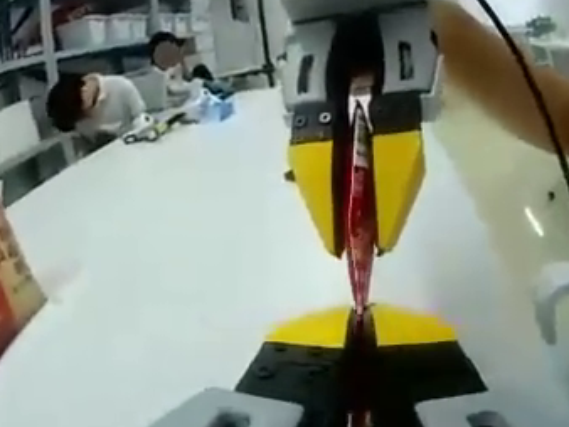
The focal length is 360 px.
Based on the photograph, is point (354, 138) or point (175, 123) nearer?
point (354, 138)

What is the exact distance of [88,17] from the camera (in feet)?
7.029

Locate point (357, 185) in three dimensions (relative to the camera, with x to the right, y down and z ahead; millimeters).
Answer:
(28, -11, 135)

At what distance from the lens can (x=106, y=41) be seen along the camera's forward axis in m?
2.406

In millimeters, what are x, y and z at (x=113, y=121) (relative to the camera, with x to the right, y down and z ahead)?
(-892, -406, 1624)

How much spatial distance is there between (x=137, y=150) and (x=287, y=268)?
0.868 m

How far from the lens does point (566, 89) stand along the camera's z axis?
250mm

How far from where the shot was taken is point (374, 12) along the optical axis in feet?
0.517

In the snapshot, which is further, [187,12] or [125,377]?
[187,12]

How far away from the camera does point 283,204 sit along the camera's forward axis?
61.2 cm

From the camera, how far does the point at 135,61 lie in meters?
3.353

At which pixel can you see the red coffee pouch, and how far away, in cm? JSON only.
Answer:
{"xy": [361, 190], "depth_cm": 13.4}

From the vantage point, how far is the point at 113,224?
64.5 centimetres

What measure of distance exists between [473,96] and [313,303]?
266 millimetres

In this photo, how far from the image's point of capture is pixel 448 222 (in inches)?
18.03

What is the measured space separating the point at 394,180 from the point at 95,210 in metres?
0.750

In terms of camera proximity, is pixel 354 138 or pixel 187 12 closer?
pixel 354 138

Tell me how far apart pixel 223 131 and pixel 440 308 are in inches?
37.17
